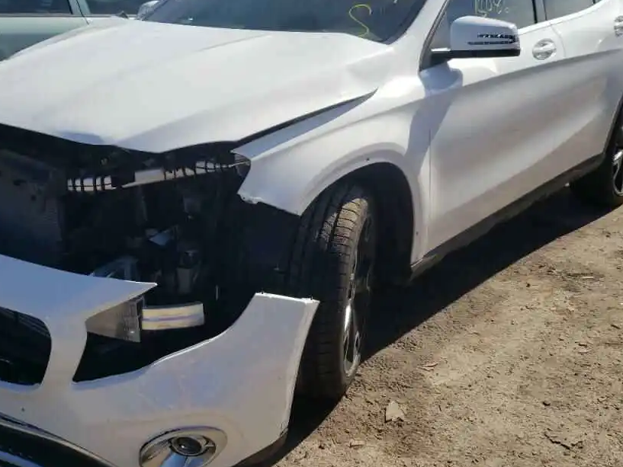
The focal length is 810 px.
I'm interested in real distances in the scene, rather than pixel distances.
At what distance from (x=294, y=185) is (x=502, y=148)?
1545mm

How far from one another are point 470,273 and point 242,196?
2.26m

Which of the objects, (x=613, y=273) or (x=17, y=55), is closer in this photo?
(x=17, y=55)

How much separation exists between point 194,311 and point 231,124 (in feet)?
1.87

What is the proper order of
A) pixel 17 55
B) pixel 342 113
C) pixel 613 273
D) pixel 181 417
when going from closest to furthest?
pixel 181 417
pixel 342 113
pixel 17 55
pixel 613 273

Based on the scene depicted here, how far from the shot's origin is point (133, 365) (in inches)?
90.0

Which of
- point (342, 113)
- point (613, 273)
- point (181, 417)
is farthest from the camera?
point (613, 273)

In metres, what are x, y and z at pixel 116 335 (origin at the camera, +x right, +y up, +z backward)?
(-0.55, -0.29, -2.25)

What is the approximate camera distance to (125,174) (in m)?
2.40

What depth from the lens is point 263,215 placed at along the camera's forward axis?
2474 mm

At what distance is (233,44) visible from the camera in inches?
120

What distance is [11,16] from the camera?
5363 mm

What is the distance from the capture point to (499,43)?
3.17m

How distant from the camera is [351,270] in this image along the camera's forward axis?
269 centimetres

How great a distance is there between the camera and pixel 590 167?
4.77m

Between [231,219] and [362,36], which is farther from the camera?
[362,36]

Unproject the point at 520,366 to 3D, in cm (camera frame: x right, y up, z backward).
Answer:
(87, -55, -345)

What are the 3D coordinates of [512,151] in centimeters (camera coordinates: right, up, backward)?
(92, 38, -378)

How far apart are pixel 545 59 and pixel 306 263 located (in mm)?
2053

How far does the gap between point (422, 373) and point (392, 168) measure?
0.92 metres

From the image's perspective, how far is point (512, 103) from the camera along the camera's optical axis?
3699 millimetres

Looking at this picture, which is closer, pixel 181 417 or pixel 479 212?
pixel 181 417

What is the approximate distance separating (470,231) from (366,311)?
0.74 meters
